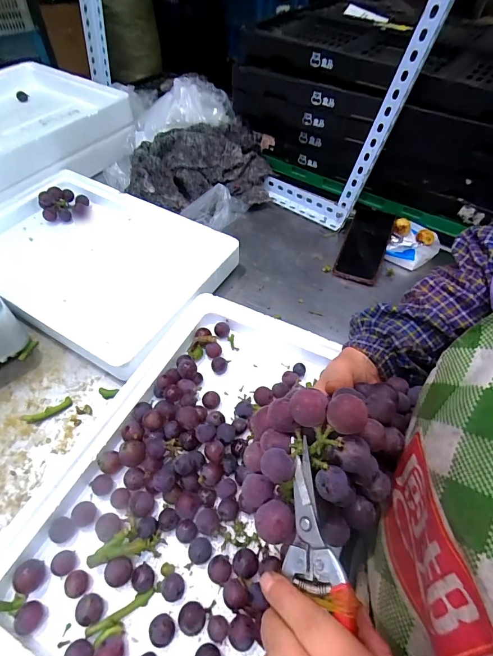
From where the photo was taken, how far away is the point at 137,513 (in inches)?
14.55

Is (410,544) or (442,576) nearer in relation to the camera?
(442,576)

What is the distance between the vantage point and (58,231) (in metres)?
0.67

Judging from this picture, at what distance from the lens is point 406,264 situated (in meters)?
0.64

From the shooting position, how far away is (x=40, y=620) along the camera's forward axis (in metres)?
0.32

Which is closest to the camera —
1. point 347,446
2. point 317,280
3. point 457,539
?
point 457,539

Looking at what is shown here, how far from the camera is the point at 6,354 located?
49.7 cm

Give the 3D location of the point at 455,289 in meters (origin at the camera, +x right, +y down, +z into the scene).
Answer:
(0.225, -0.041, 0.379)

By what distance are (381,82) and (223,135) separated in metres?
0.34

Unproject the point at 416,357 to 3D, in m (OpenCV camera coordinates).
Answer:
(0.180, 0.032, 0.372)

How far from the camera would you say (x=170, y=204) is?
69.6 centimetres

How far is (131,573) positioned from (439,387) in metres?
0.33

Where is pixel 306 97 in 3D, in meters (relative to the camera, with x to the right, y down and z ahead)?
(0.108, -0.412, 0.628)

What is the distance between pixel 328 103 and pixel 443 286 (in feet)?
1.42

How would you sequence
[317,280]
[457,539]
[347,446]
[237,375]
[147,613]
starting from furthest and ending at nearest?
[317,280]
[237,375]
[147,613]
[347,446]
[457,539]

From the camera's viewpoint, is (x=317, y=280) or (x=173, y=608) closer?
(x=173, y=608)

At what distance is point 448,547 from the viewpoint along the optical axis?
0.20 meters

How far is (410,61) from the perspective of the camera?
0.50m

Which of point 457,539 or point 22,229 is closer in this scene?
point 457,539

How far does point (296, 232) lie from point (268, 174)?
16.4 centimetres

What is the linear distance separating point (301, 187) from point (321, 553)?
71.9 centimetres

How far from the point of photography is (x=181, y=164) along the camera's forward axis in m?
0.73

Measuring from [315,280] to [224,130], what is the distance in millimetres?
411
